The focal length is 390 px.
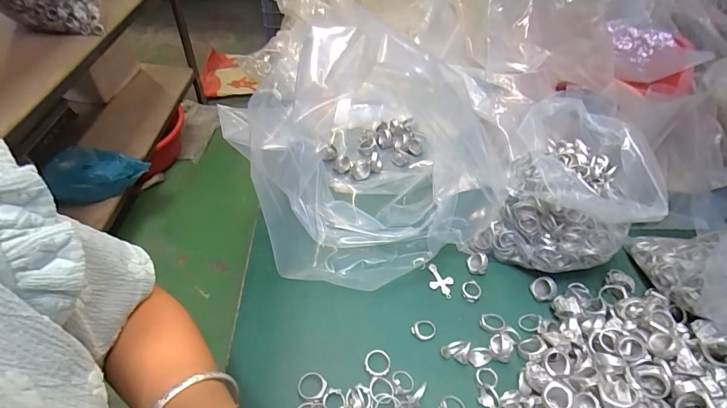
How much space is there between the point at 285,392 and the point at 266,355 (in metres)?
0.041

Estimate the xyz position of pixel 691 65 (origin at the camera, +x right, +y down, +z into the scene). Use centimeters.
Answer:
(52.7, -22.3, 65.2)

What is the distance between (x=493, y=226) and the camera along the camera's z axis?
468mm

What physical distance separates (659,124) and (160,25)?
8.454 ft

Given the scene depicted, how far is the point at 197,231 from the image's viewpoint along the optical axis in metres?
1.352

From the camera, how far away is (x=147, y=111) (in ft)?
4.737

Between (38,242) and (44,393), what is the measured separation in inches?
3.01

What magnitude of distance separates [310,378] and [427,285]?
0.164 metres

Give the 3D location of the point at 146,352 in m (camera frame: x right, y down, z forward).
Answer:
(-0.156, 0.106, 0.276)

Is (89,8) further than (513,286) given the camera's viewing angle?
Yes

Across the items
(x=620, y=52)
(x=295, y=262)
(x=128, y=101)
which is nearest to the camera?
(x=295, y=262)

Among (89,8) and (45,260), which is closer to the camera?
(45,260)

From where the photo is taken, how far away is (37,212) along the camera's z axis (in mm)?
203

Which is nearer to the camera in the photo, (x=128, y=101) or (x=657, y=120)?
(x=657, y=120)

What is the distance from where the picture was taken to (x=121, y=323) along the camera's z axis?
11.16 inches

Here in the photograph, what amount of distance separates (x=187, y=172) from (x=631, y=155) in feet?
4.818

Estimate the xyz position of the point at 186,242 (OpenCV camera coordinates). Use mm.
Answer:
(-608, 132, 1320)

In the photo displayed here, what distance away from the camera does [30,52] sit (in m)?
1.098

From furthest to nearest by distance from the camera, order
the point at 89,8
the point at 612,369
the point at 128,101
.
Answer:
the point at 128,101 → the point at 89,8 → the point at 612,369

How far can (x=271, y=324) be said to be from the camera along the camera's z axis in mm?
402

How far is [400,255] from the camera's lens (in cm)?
46.1

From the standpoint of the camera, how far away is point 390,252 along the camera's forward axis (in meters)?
0.461

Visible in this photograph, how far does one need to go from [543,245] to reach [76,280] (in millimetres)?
414
